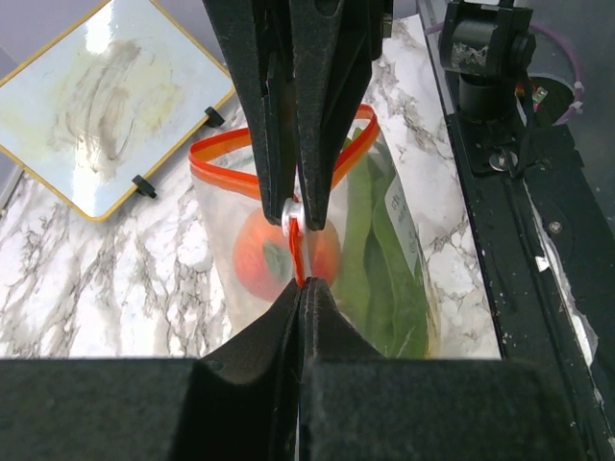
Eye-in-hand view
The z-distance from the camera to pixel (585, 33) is 54 centimeters.
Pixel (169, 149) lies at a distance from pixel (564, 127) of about 52 centimeters.
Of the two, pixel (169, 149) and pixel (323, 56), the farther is pixel (169, 149).
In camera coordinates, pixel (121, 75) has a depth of 60 centimeters.
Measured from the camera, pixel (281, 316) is 10 centimeters away.
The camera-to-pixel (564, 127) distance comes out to 46 centimeters.
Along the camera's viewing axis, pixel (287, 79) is 15 centimeters out.
